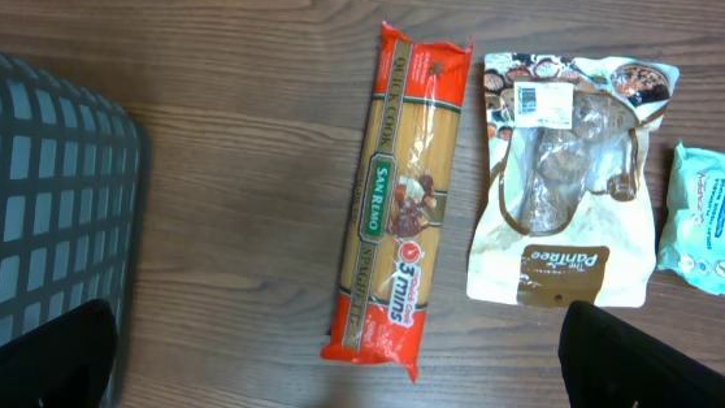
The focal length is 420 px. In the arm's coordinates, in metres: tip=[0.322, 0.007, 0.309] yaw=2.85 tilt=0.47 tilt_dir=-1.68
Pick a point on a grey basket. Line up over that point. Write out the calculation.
Grey basket: at (31, 147)
Going straight down, the gripper lands at: (359, 213)
Gap right in the image ≈ -0.190 m
Gap up in the image ≈ 0.049 m
Image right, in the arm's axes = (cos(yaw), sin(yaw)) = (cos(2.85), sin(2.85)) = (-0.958, 0.287)
Image up, in the arm's axes = (-sin(yaw), cos(yaw)) = (-0.287, -0.958)
Move = gap right · image right + gap up · image up = -0.190 · (-0.958, 0.287) + 0.049 · (-0.287, -0.958) = (0.168, -0.101) m
New position = tip + move = (0.322, 0.007) + (0.168, -0.101) = (0.490, -0.094) m
Length of the move = √(0.168² + (-0.101)²) = 0.196 m
Lined up before moving (within 0.02 m)? 0.196 ≥ 0.02, so no
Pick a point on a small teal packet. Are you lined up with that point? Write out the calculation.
Small teal packet: at (703, 233)
Going straight down, the gripper lands at: (359, 213)
Gap right in the image ≈ 0.292 m
Gap up in the image ≈ -0.012 m
Image right, in the arm's axes = (cos(yaw), sin(yaw)) = (cos(2.85), sin(2.85)) = (-0.958, 0.287)
Image up, in the arm's axes = (-sin(yaw), cos(yaw)) = (-0.287, -0.958)
Move = gap right · image right + gap up · image up = 0.292 · (-0.958, 0.287) + (-0.012) · (-0.287, -0.958) = (-0.276, 0.095) m
New position = tip + move = (0.322, 0.007) + (-0.276, 0.095) = (0.046, 0.102) m
Length of the move = √((-0.276)² + 0.095²) = 0.292 m
Lined up (within 0.02 m)? 0.292 ≥ 0.02, so no
